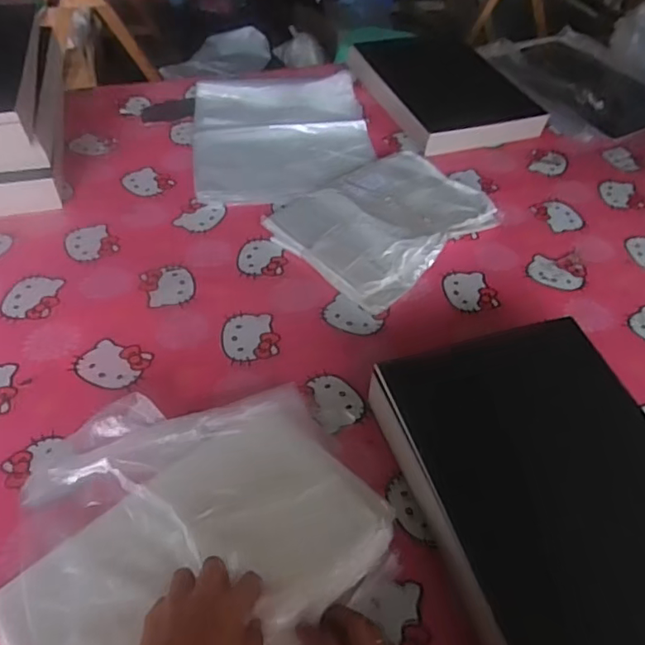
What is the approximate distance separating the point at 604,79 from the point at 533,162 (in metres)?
0.310

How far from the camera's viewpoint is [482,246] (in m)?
0.902

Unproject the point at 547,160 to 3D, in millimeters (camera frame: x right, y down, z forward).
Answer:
(429, -308, 1085)

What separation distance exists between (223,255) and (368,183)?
0.936ft

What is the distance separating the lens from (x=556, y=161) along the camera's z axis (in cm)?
108.5

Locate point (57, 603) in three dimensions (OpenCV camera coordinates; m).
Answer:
(-0.239, 0.254, 0.515)

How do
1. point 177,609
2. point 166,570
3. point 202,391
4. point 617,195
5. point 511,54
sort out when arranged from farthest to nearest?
1. point 511,54
2. point 617,195
3. point 202,391
4. point 166,570
5. point 177,609

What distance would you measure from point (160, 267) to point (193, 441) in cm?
32.1

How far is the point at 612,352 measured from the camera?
785 mm

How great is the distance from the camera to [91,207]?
3.057 feet

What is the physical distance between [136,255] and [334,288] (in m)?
0.305

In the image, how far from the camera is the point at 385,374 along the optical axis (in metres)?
0.634

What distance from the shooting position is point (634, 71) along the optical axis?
4.500ft

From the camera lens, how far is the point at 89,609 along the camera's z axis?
513 millimetres

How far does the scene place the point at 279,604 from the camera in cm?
53.0

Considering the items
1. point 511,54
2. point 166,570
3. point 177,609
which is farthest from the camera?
point 511,54

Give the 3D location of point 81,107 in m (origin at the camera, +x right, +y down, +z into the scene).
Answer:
(-0.484, -0.433, 1.145)

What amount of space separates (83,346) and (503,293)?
58.6cm

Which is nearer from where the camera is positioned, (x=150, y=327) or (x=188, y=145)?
(x=150, y=327)

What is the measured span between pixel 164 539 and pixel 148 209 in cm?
56.5

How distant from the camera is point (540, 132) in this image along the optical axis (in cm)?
112.9

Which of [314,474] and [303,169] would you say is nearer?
[314,474]
